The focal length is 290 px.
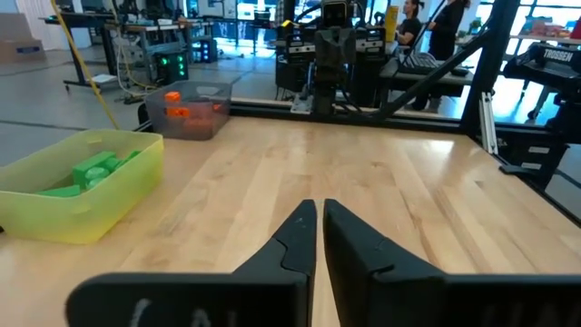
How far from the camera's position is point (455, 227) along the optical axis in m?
0.387

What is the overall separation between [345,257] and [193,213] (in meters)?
0.341

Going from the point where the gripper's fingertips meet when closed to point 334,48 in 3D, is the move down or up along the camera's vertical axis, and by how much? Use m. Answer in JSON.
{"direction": "up", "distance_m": 0.222}

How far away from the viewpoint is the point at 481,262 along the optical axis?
0.331 meters

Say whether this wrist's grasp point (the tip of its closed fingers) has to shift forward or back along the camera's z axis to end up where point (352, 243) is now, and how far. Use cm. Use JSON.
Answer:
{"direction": "back", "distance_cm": 3.8}

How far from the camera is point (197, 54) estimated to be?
510.7 centimetres

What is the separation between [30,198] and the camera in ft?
0.957

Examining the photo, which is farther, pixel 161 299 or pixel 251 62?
pixel 251 62

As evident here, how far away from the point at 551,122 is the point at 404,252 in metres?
0.955

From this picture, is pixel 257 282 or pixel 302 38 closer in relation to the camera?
pixel 257 282

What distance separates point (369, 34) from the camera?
539 mm

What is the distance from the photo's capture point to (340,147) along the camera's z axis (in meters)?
0.612

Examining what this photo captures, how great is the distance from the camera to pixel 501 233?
1.248 feet

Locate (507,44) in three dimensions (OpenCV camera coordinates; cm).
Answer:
(47.7, -27.2, 64.8)

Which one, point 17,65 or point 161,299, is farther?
point 17,65

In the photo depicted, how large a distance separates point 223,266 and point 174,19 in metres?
5.175

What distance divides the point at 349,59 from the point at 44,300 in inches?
20.80

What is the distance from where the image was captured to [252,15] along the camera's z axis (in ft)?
15.643

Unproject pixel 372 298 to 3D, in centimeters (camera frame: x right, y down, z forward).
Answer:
(1.6, 2.7, 6.0)

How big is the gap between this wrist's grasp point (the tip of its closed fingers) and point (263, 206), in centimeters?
30.6

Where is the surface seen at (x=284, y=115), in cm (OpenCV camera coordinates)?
(-2.2, -12.9, 75.5)

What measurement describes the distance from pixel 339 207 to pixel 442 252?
0.303m

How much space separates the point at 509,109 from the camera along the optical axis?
11.910ft

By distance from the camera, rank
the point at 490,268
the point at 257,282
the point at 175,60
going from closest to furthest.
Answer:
the point at 257,282 < the point at 490,268 < the point at 175,60

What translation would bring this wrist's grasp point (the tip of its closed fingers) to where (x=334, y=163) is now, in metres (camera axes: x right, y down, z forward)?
(0.066, -0.023, 0.434)

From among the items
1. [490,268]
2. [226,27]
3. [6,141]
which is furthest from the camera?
[226,27]

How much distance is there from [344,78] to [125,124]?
2.994 m
